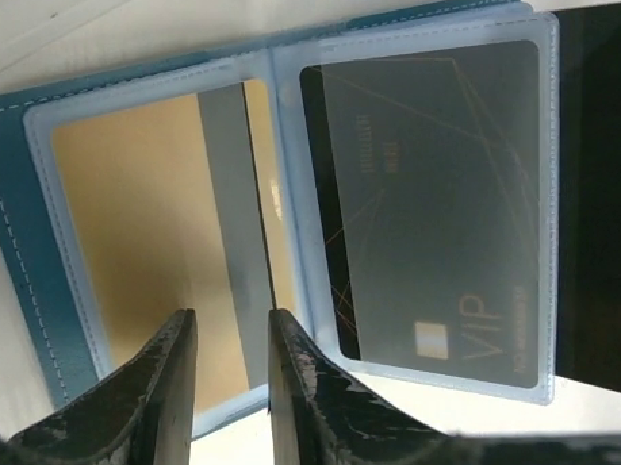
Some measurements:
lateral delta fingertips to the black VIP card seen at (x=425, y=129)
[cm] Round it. Right 4 cm.
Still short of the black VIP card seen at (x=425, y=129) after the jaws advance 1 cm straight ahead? Yes.
